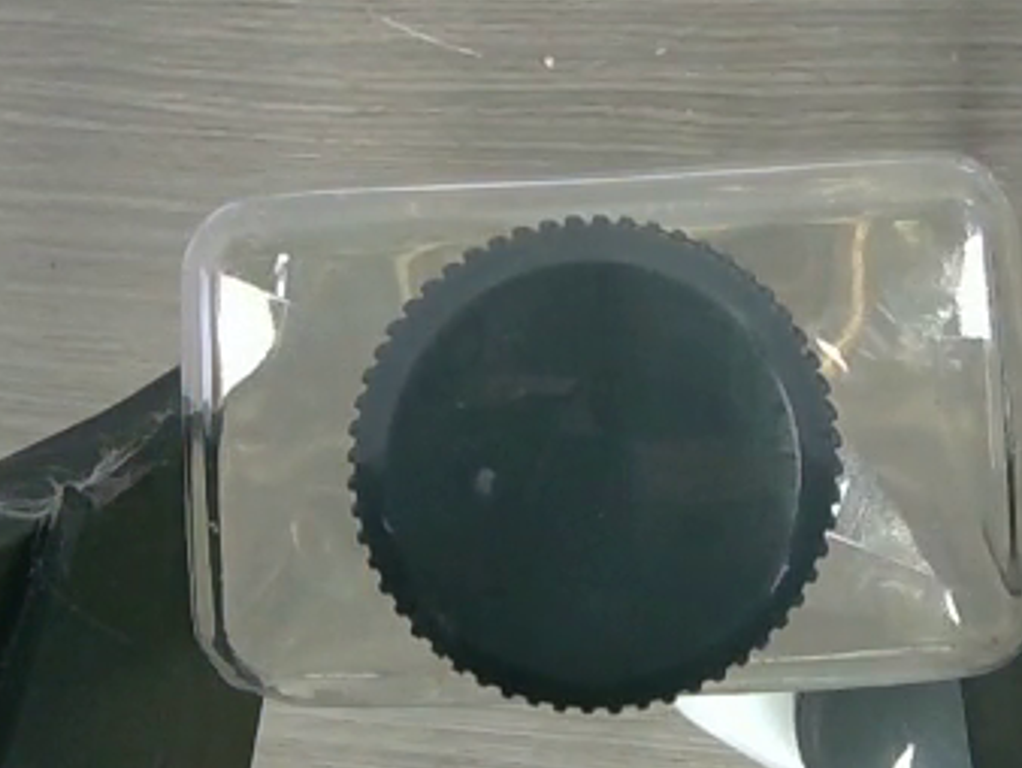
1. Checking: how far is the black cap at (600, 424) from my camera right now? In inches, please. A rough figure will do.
3
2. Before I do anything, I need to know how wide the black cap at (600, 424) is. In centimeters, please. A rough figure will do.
4
